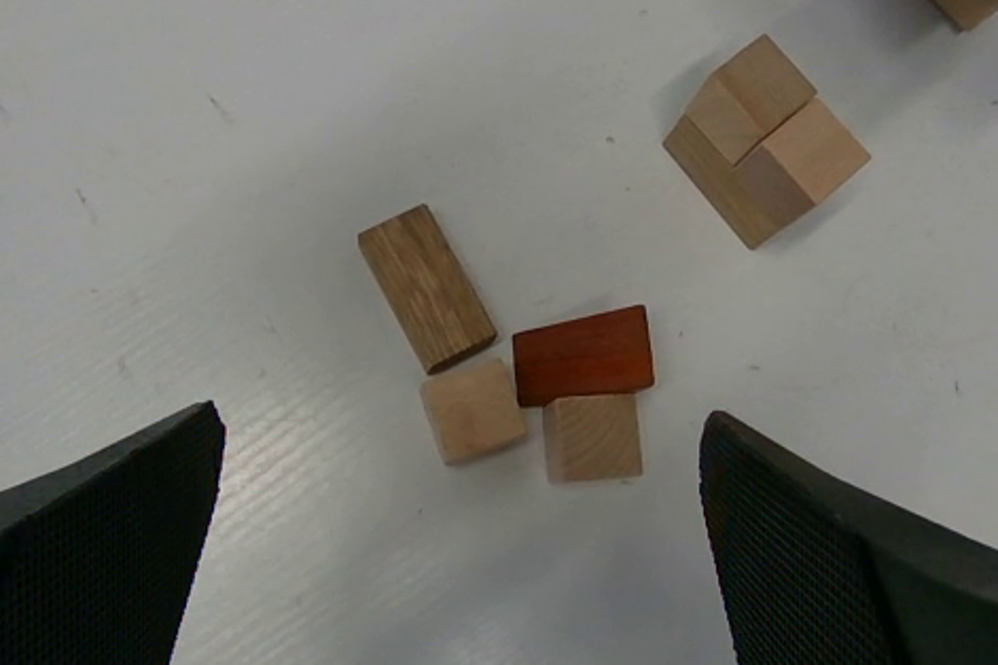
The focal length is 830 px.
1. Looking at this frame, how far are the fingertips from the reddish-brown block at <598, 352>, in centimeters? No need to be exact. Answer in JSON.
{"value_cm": 16}
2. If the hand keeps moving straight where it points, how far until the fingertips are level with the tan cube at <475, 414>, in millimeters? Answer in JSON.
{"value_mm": 81}
